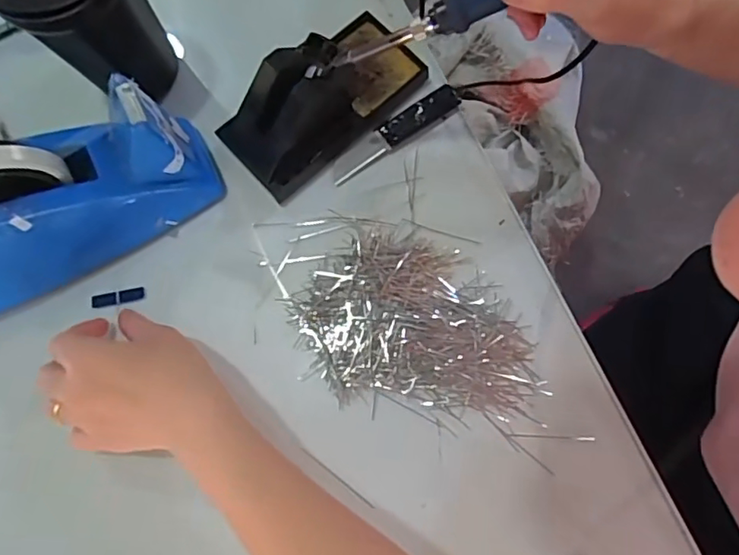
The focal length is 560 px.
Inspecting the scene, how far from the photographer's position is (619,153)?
47.97 inches

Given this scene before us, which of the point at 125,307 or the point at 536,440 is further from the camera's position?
the point at 125,307

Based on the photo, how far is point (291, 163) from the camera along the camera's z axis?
43.4cm

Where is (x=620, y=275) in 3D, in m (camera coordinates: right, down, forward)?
(0.606, -0.005, 1.309)

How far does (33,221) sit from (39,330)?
102mm

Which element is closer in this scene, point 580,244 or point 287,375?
point 287,375

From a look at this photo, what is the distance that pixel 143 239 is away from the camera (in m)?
0.433

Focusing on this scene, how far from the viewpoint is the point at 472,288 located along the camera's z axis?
41.0cm

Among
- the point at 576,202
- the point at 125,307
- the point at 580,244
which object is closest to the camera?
the point at 125,307

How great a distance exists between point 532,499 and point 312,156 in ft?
0.966

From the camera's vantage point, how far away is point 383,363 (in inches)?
15.73

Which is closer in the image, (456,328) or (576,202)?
(456,328)

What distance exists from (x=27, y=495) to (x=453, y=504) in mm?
293

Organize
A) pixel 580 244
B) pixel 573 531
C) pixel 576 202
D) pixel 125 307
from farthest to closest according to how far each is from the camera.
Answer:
1. pixel 580 244
2. pixel 576 202
3. pixel 125 307
4. pixel 573 531

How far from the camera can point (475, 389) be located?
39.5 cm

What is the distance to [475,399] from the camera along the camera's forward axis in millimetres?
394

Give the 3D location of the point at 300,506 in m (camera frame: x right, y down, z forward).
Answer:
(-0.034, 0.117, 0.296)

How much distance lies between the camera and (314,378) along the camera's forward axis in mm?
405

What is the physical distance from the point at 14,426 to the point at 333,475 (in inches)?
9.08

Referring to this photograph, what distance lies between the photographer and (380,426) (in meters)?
0.398

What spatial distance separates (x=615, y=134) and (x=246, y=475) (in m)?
1.346

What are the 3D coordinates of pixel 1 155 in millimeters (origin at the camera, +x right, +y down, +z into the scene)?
(-216, -73, 345)

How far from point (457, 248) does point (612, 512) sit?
0.685ft
